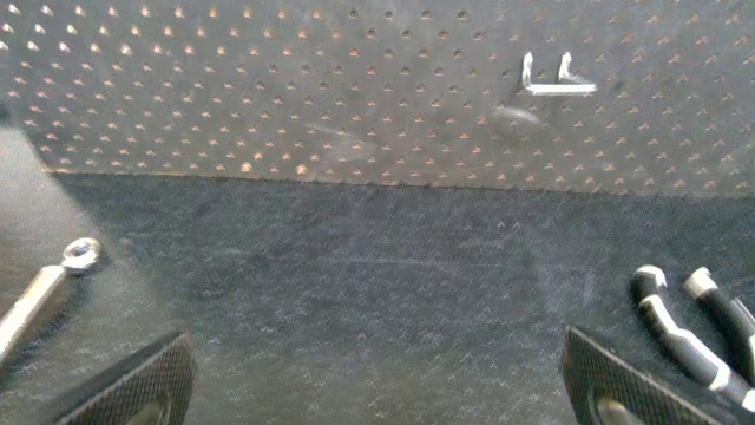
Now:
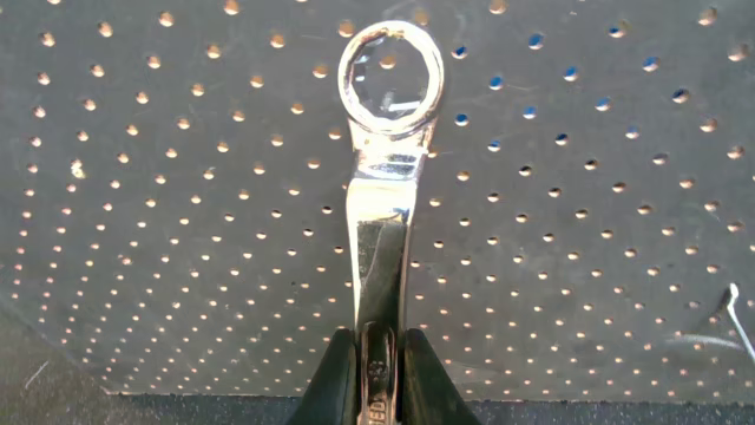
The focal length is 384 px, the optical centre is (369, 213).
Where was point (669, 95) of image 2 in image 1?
out of view
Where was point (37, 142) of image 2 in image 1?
out of view
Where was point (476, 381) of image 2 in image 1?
[361, 159]
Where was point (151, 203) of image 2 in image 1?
out of view
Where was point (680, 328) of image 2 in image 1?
[501, 101]
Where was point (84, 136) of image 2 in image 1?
out of view
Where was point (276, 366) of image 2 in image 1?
[203, 135]
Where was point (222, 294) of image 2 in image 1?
[165, 39]
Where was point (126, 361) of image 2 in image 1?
[70, 125]
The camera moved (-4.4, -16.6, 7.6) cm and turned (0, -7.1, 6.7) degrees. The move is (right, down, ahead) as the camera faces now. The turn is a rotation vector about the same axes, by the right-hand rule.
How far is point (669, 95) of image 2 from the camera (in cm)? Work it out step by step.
Match in image 1: out of view, so can't triangulate
Depth by eye ≈ 13.7 cm
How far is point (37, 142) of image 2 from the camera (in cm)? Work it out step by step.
Match in image 1: out of view, so can't triangulate
Depth by eye ≈ 17.7 cm
